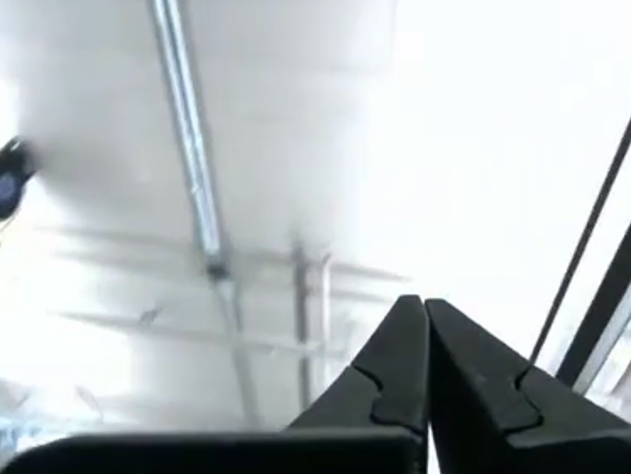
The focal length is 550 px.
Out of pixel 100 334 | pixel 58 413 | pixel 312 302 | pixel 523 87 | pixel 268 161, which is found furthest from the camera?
pixel 58 413

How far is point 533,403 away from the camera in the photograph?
0.206 ft

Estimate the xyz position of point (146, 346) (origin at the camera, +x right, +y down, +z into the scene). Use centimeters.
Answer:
(-99.6, 65.1, 339.2)

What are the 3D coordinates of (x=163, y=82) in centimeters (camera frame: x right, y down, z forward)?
(-57.8, -59.7, 217.4)

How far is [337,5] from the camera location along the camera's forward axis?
5.927 feet

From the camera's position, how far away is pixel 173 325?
320.6 cm

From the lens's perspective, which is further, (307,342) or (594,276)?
(307,342)

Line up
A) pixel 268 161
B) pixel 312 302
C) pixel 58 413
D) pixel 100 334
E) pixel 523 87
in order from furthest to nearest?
pixel 58 413 → pixel 100 334 → pixel 312 302 → pixel 268 161 → pixel 523 87

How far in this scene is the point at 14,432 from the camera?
407.1 centimetres

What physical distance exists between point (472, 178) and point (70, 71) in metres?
1.641

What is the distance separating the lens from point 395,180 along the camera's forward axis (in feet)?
7.203

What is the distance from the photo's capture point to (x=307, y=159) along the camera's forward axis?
2.240m

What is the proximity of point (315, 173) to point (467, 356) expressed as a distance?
2.214 m

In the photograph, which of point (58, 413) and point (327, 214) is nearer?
point (327, 214)

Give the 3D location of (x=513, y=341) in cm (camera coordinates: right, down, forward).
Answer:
(98.0, 51.4, 261.6)

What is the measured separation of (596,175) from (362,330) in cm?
140.0

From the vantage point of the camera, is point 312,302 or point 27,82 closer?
point 27,82

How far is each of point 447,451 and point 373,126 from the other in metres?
2.037

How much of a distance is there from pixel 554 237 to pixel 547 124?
1.748ft

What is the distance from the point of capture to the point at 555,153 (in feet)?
6.330

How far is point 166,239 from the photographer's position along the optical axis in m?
2.761

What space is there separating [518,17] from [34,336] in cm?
332.3

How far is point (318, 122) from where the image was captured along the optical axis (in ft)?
6.929
